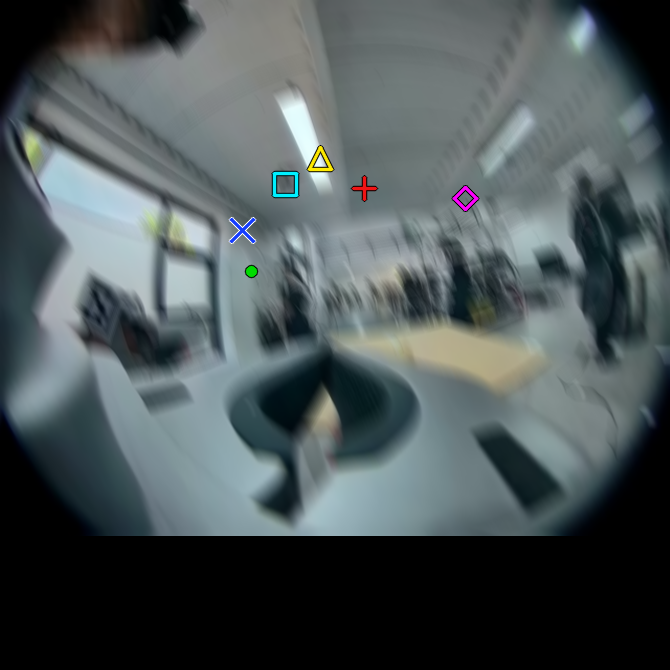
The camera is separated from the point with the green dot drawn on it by 2.06 metres.
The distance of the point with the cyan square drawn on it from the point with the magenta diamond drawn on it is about 3.75 metres.
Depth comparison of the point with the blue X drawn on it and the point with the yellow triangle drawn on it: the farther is the point with the blue X drawn on it.
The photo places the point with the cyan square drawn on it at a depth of 1.67 metres.
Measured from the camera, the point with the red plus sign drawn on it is 2.59 metres away.
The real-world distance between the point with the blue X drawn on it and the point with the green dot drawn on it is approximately 1.01 metres.
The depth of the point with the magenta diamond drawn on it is 2.80 metres.
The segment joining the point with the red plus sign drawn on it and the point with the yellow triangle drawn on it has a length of 1.37 metres.
